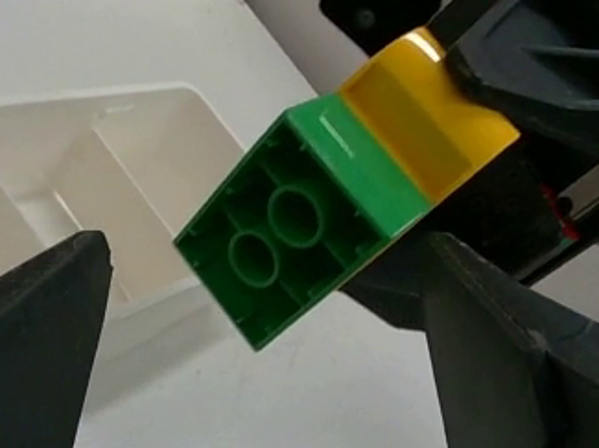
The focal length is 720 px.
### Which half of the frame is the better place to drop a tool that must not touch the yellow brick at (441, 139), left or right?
left

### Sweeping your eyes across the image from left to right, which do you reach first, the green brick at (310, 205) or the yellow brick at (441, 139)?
the green brick

